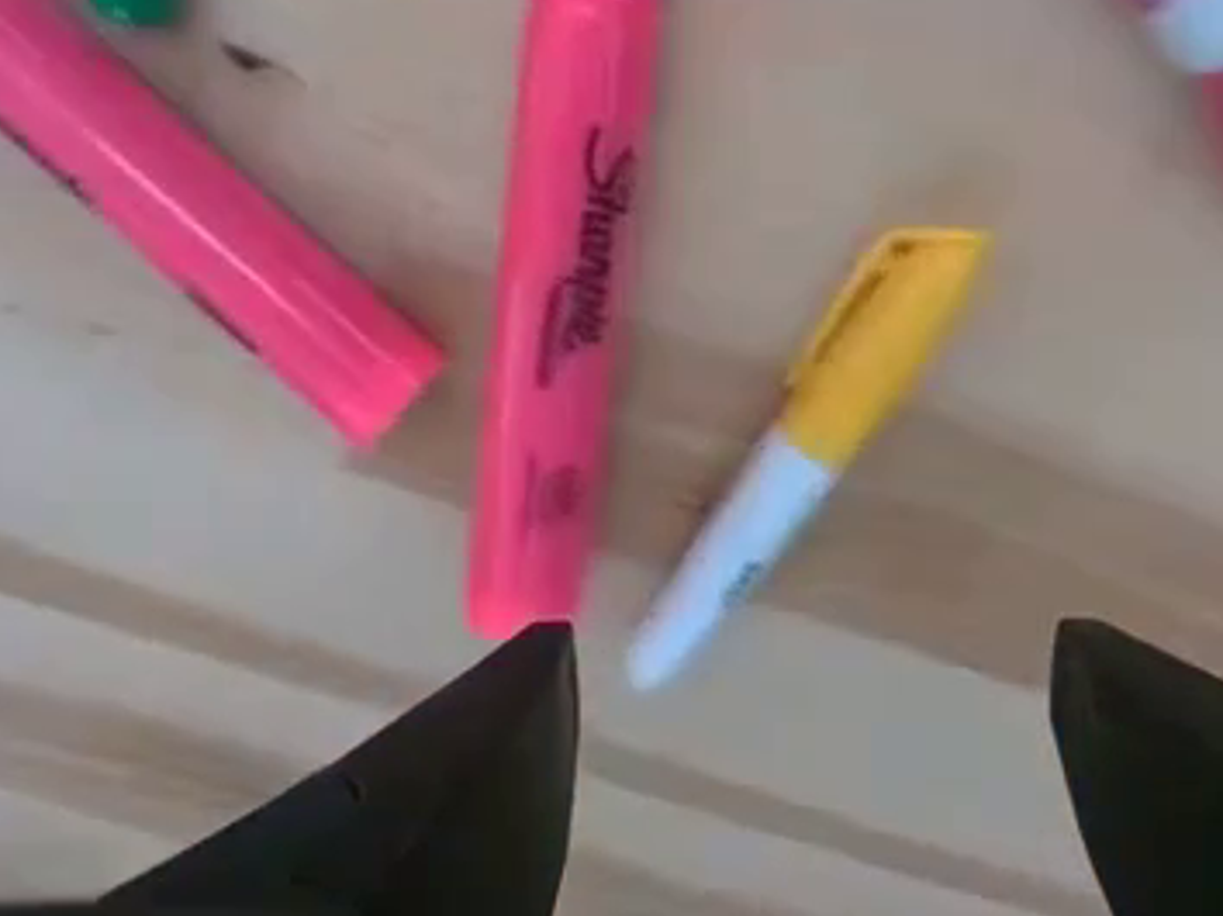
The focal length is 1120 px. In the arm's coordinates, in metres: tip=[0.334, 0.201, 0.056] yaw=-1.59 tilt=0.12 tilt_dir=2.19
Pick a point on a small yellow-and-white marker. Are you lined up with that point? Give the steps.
Small yellow-and-white marker: pixel (810, 454)
Spot straight below the gripper: (821, 438)
Error right in the picture ≈ -0.001 m
Error up in the picture ≈ -0.002 m
Picture right, in the arm's axes = (cos(yaw), sin(yaw)) = (cos(-1.59), sin(-1.59)) = (-0.019, -1.000)
Picture up, in the arm's axes = (-sin(yaw), cos(yaw)) = (1.000, -0.019)
Move = error right * picture right + error up * picture up = -0.001 * (-0.019, -1.000) + (-0.002) * (1.000, -0.019) = (-0.002, 0.001) m
New position = tip + move = (0.334, 0.201) + (-0.002, 0.001) = (0.332, 0.202) m
Length of the move = sqrt((-0.002)^2 + 0.001^2) = 0.002 m
Lined up (within 0.02 m)? 0.002 < 0.02, so yes
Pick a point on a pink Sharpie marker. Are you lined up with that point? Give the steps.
Pink Sharpie marker: pixel (561, 254)
Spot straight below the gripper: (821, 438)
Error right in the picture ≈ -0.035 m
Error up in the picture ≈ 0.026 m
Picture right, in the arm's axes = (cos(yaw), sin(yaw)) = (cos(-1.59), sin(-1.59)) = (-0.019, -1.000)
Picture up, in the arm's axes = (-sin(yaw), cos(yaw)) = (1.000, -0.019)
Move = error right * picture right + error up * picture up = -0.035 * (-0.019, -1.000) + 0.026 * (1.000, -0.019) = (0.027, 0.035) m
New position = tip + move = (0.334, 0.201) + (0.027, 0.035) = (0.361, 0.236) m
Length of the move = sqrt(0.027^2 + 0.035^2) = 0.044 m
Lined up (within 0.02 m)? 0.044 >= 0.02, so no
